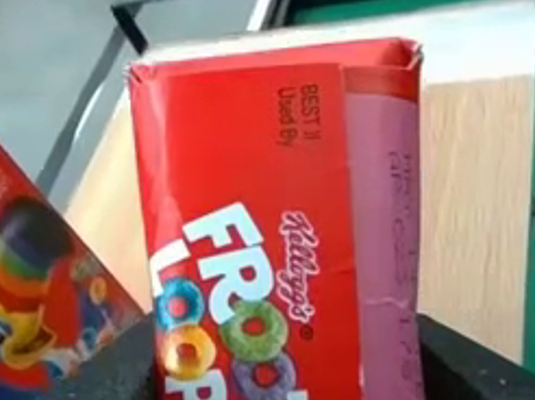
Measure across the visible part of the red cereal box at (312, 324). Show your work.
Physical span ≈ 3.1 cm
Edge pixels: (156, 331), (415, 320)
Span in the image = √((415 − 156)² + (331 − 320)²) = 259 px
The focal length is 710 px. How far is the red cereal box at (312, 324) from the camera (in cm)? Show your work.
Depth = focal length × physical span ÷ span in the image = 710 × 3.1 ÷ 259 = 8.5 cm
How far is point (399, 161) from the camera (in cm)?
8.4
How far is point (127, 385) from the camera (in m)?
0.080
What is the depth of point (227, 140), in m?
0.084
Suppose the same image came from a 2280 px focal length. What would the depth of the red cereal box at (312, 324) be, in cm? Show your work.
Depth = focal length × physical span ÷ span in the image = 2280 × 3.1 ÷ 259 = 27.3 cm
